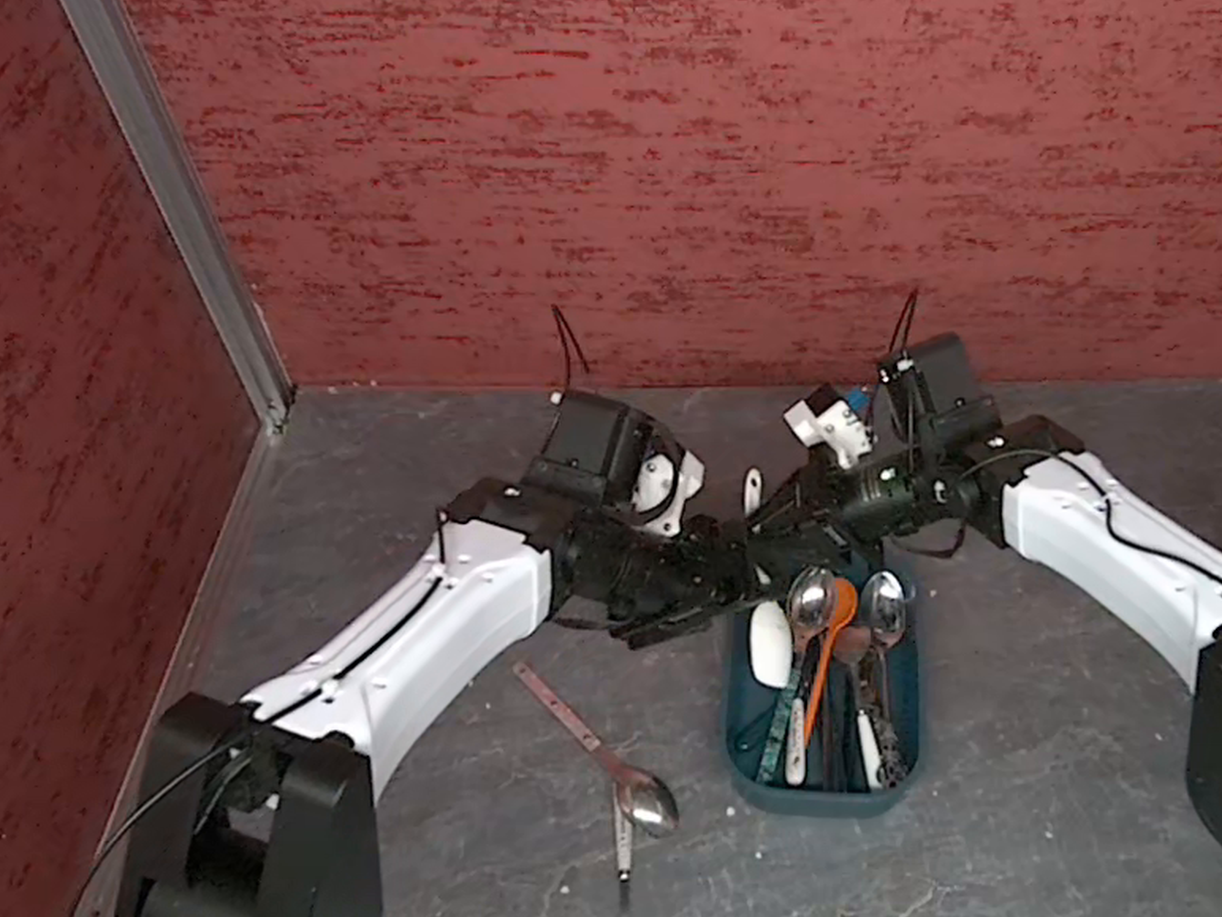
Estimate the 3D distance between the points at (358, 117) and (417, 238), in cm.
13.2
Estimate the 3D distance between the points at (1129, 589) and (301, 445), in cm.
88.8
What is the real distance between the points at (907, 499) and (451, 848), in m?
0.459
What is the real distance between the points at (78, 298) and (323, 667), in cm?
59.2
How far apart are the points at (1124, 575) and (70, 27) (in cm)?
90.7
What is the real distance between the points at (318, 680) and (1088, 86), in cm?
79.9
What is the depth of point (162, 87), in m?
0.991
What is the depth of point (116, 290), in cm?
97.9
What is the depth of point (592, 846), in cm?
91.4
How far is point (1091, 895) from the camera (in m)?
0.896
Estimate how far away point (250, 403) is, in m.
1.236
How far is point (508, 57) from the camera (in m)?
0.962
